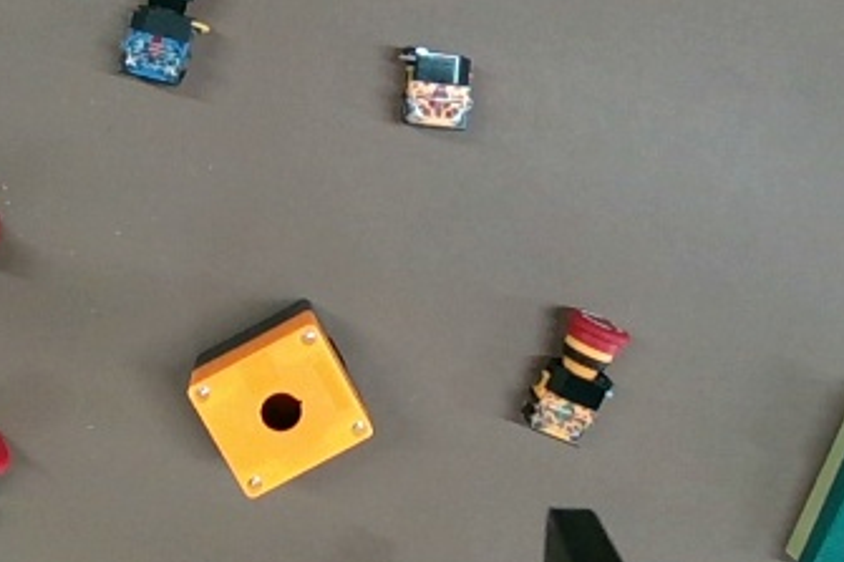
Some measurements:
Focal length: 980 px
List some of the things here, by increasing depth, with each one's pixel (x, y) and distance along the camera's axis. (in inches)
yellow cube: [275, 399], 21.2 in
small toy figure: [437, 84], 21.5 in
small toy figure: [568, 391], 22.6 in

